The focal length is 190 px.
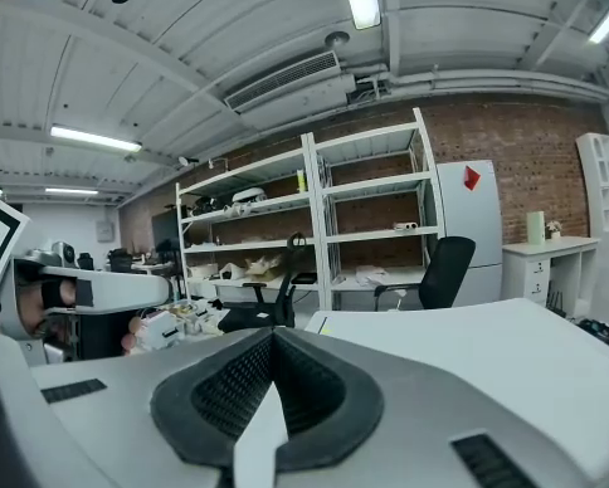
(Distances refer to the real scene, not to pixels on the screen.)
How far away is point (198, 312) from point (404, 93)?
138.59 inches

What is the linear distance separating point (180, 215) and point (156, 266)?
4.992ft

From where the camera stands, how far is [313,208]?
1680mm

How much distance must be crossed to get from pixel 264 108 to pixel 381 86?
139.1 centimetres

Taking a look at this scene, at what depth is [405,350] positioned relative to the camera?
0.433 metres

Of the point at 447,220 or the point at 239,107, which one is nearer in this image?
the point at 447,220

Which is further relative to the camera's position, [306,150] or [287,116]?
[287,116]

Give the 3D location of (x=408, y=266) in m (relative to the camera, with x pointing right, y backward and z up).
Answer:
(1.158, -2.036, -0.249)

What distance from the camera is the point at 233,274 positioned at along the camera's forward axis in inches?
82.92

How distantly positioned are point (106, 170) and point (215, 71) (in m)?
3.601

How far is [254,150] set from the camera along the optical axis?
2586mm

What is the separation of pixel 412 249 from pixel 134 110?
3.786m

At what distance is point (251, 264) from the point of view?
199.3cm

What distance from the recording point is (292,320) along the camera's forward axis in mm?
1475

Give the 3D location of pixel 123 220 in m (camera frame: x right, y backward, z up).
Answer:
(-5.542, -4.280, 0.670)

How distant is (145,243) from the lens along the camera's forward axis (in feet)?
12.605

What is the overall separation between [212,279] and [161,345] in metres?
0.991

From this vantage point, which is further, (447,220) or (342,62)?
(342,62)

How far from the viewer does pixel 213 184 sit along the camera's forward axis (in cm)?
216.2

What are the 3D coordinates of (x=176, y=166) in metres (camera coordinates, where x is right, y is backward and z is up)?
(-2.542, -3.112, 1.568)

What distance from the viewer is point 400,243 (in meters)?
2.046
